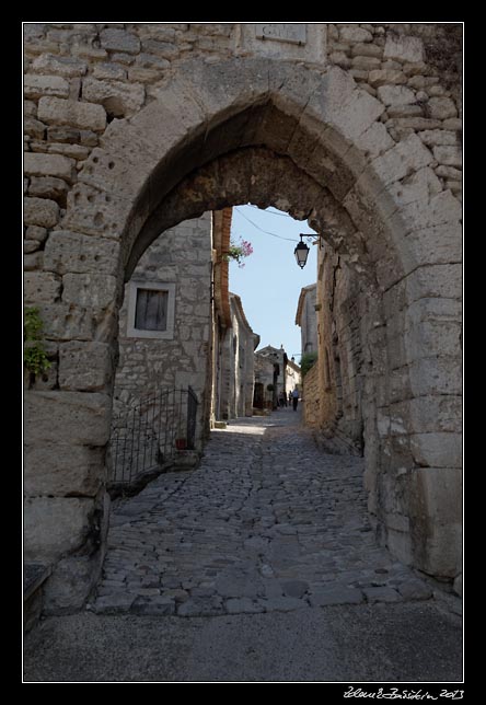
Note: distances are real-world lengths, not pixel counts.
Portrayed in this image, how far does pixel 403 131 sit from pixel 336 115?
49 cm

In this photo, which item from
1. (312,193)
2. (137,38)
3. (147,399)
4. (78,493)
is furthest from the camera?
(147,399)

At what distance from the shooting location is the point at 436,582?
274 centimetres

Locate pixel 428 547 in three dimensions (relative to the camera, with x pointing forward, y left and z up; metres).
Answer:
(2.75, -1.13, -1.19)

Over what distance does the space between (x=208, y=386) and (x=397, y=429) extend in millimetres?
6500

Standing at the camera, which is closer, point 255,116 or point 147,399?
point 255,116

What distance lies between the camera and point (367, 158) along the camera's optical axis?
125 inches

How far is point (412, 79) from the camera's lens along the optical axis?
3297mm

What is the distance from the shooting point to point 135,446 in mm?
8156

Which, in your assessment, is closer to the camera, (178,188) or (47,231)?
(47,231)

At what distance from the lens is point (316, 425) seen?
12.2 metres

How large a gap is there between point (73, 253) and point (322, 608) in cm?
254

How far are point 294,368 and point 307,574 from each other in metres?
32.9

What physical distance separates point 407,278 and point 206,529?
9.30 ft

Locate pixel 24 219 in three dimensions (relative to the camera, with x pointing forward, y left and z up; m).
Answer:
(2.76, 1.34, 0.82)

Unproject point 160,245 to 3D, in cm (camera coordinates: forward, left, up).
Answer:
(896, 164, 212)

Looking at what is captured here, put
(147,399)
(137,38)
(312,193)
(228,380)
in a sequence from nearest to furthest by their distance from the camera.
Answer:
(137,38) < (312,193) < (147,399) < (228,380)

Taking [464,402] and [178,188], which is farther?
[178,188]

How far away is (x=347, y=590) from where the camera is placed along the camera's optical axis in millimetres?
2773

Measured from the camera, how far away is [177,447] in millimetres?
7914

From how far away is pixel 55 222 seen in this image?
279 cm

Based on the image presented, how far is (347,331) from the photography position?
27.0ft

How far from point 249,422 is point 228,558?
13462mm
